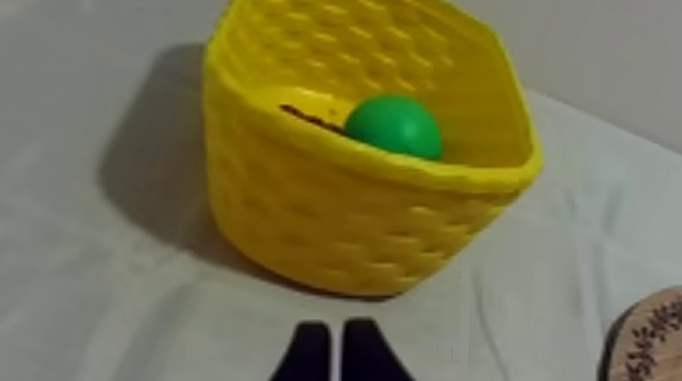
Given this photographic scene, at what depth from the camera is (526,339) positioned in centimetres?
40.0

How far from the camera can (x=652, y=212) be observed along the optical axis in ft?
1.83

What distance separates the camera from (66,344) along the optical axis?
0.31m

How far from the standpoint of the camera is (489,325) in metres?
0.40

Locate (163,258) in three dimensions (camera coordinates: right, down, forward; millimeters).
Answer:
(-99, 38, 369)

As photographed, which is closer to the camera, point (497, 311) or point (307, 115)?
point (497, 311)

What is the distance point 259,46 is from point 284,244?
0.19 metres

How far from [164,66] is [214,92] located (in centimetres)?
22.7

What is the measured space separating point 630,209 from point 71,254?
1.460 feet

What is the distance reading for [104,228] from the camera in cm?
37.6

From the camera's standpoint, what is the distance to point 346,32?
514 mm

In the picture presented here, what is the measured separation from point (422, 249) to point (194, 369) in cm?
13.1

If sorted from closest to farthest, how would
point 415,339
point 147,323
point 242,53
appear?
1. point 147,323
2. point 415,339
3. point 242,53

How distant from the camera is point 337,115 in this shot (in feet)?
1.69

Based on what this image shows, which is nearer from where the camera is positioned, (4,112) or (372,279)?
(372,279)

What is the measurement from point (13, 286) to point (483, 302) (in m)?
0.28

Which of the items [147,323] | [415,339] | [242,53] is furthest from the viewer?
[242,53]

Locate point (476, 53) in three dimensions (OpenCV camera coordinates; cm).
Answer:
(9.7, -9.7, 47.6)

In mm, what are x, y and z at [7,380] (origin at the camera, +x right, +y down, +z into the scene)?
(-155, 90, 283)

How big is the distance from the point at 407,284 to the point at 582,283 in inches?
5.94

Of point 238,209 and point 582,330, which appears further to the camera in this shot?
point 582,330

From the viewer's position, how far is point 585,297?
44.6cm

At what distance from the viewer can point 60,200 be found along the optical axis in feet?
1.25
